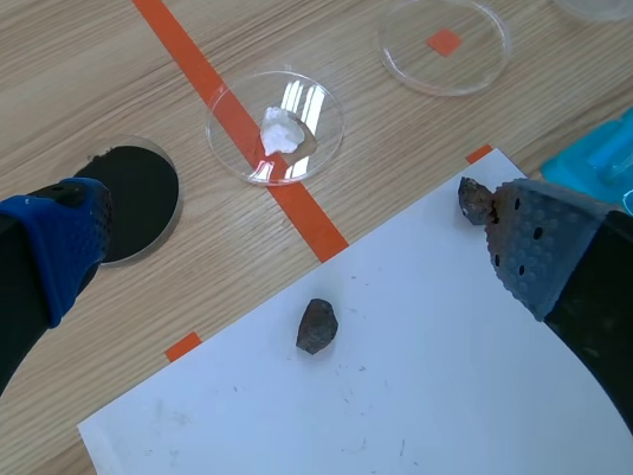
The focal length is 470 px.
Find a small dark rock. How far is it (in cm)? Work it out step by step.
Position in the image: (318, 326)
Edge pixels: (306, 350), (329, 303)
Size in the image = sqrt((329 - 306)**2 + (350 - 303)**2) = 52 px
Physical size ~ 2.7 cm
Distance = focal length * physical size / size in the image = 470 * 2.7 / 52 = 24.4 cm
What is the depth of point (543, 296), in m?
0.091
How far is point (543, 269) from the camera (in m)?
0.091
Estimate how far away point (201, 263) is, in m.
0.277
